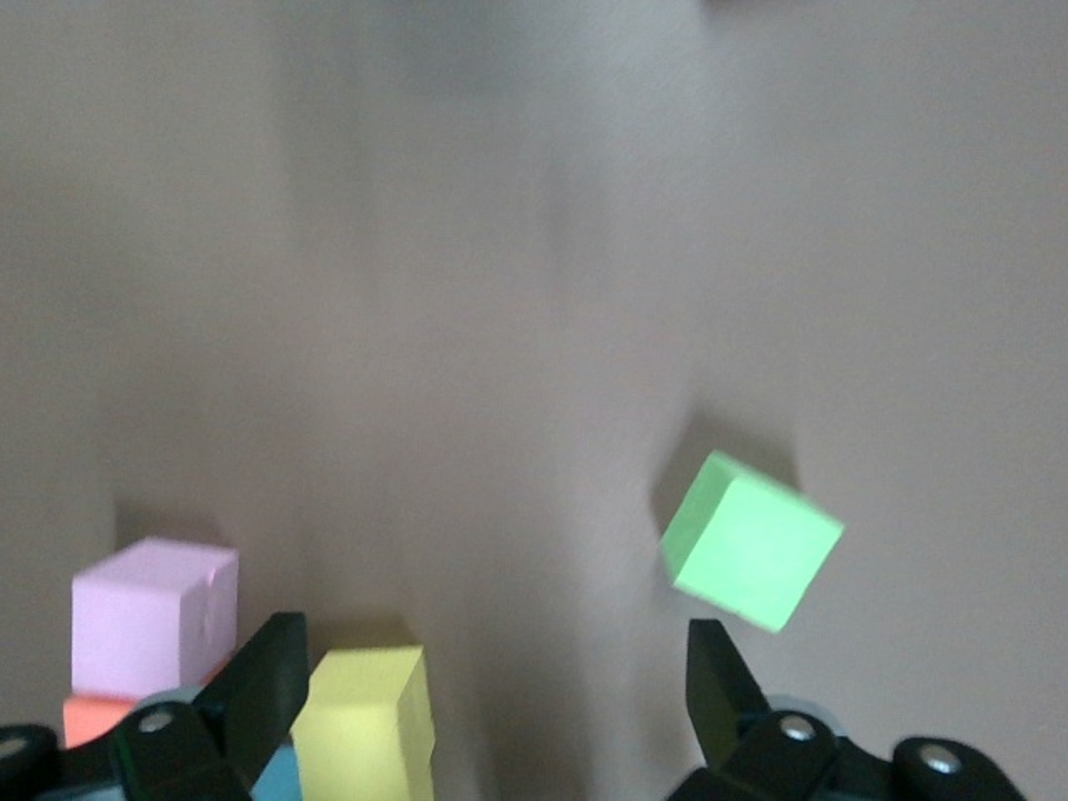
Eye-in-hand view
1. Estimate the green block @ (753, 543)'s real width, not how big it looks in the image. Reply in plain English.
That'd be about 7.5 centimetres.
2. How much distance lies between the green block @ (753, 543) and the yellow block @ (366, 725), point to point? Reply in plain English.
approx 21.6 centimetres
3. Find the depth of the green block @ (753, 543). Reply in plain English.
About 30.7 centimetres from the camera.
